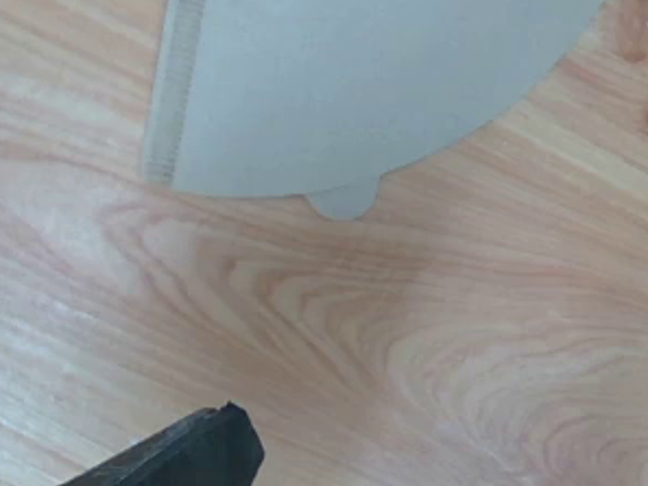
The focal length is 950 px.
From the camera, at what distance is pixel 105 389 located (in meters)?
0.24

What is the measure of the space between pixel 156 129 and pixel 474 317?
3.66 inches

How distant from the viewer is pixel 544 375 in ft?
0.83

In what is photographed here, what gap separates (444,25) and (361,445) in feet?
0.37

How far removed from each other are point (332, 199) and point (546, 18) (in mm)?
76

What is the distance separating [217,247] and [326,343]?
36mm

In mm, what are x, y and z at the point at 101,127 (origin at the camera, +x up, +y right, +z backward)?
(27, -51, -243)

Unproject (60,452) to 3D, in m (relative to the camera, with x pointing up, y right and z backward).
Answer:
(-0.051, -0.062, -0.241)

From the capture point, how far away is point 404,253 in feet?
0.82

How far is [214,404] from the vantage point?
24.5 centimetres

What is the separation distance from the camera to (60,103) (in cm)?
24.2

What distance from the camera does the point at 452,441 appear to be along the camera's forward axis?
251 mm

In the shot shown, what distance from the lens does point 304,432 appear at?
0.810ft

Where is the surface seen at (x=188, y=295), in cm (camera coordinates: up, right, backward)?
(-1.3, -3.2, -24.4)

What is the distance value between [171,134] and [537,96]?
0.313ft

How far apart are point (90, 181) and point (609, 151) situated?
5.32 inches

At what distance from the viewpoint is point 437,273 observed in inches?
9.89

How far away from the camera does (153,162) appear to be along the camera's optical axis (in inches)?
9.59
